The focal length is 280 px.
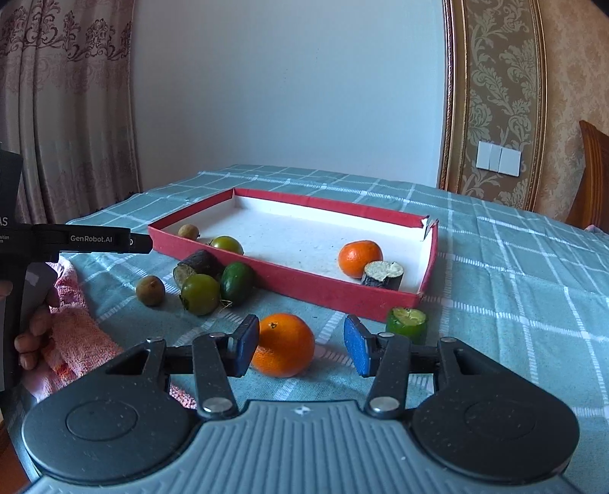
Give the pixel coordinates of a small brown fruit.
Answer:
(188, 231)

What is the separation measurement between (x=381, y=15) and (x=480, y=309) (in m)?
0.957

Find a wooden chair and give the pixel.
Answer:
[594, 179]

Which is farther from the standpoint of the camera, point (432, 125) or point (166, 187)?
point (432, 125)

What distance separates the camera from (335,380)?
17.7 cm

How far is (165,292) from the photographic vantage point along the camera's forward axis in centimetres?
26.2

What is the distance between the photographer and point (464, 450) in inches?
1.49

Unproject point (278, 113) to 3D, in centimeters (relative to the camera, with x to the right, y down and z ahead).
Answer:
(-8.3, -50.0, 92.5)

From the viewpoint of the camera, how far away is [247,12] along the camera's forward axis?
0.762 meters

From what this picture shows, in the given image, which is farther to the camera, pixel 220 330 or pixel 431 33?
pixel 431 33

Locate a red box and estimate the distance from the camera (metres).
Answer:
(327,291), 0.235 metres

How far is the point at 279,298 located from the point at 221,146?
3.068 ft

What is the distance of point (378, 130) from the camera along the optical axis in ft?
2.823

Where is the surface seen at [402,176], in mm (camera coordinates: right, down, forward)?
(342, -261, 900)

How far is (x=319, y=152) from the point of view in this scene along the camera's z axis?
95.1cm

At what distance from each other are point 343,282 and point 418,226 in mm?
197

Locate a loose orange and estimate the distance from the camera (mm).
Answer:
(284, 344), 166 mm

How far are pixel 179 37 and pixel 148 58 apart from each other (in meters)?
0.170

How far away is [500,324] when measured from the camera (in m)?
0.215

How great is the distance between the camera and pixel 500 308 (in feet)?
0.771

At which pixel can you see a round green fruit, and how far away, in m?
[201, 293], 0.225 m

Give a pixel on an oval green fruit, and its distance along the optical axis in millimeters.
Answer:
(237, 283), 244 millimeters

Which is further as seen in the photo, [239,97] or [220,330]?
[239,97]
